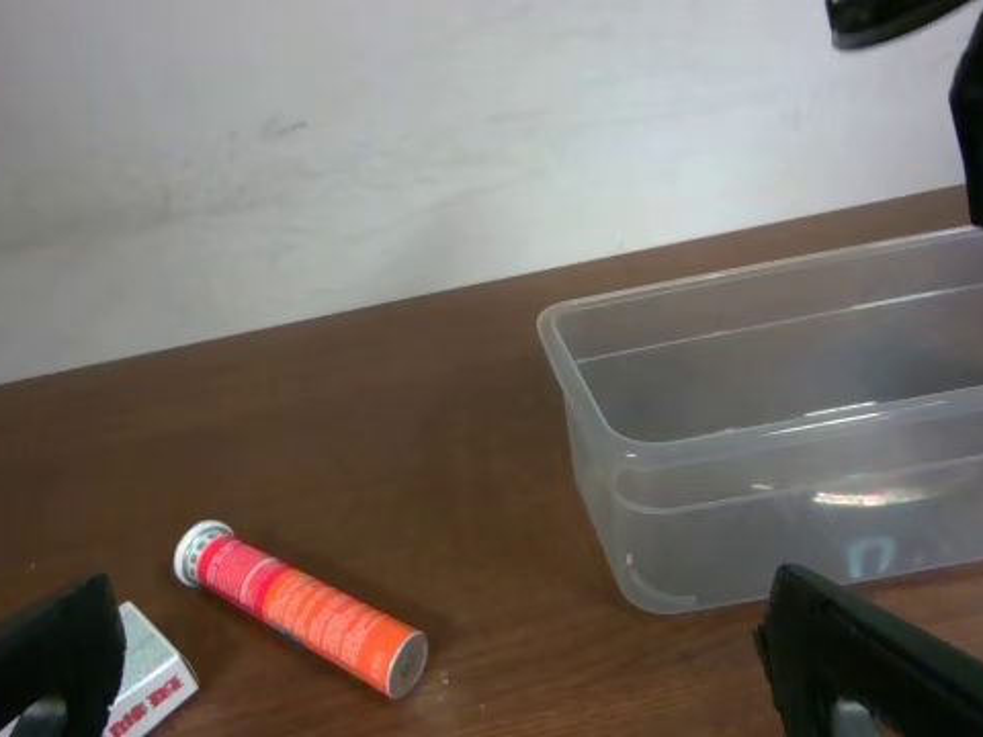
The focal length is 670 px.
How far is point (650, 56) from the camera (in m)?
0.561
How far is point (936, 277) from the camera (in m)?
0.346
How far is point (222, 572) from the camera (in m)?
0.316
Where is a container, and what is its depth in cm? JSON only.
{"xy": [803, 396], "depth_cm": 37.5}
